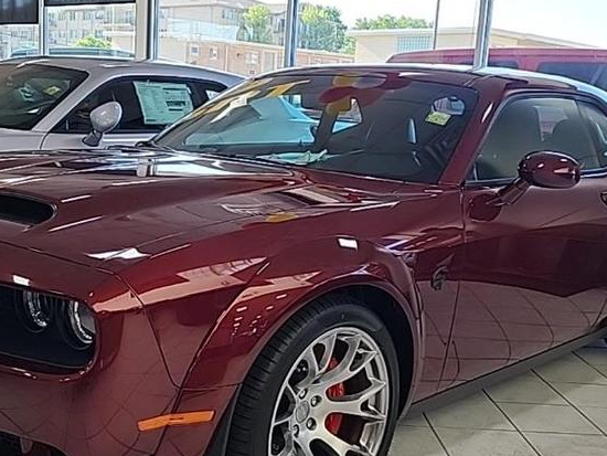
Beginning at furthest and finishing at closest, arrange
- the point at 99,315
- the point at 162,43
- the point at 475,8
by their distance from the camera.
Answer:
the point at 162,43 → the point at 475,8 → the point at 99,315

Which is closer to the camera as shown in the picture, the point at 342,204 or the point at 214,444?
the point at 214,444

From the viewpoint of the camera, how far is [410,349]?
2.47 meters

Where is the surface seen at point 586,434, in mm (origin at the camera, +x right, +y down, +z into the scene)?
(1013, 740, 3218)

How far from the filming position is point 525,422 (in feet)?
10.8

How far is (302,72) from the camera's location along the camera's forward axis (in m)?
3.38

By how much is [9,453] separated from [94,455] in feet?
0.95

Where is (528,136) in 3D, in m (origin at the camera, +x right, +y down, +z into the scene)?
(0.77, -0.31, 3.13)

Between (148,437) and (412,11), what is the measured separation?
6.13 meters

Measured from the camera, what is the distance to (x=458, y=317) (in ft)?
8.65

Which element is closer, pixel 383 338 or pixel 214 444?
pixel 214 444

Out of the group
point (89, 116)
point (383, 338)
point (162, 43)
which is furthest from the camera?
point (162, 43)

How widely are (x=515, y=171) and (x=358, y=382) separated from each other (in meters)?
1.02

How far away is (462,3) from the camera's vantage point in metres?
6.93

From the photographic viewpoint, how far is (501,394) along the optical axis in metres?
3.57

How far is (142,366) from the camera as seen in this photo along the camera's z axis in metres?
1.78

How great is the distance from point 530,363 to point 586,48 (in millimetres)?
3733

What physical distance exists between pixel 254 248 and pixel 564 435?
67.6 inches

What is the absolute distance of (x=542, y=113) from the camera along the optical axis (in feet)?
10.6

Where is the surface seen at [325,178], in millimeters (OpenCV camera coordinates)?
(63, -147, 2652)

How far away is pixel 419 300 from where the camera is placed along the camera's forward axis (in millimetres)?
2452

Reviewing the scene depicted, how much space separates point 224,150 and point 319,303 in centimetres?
105
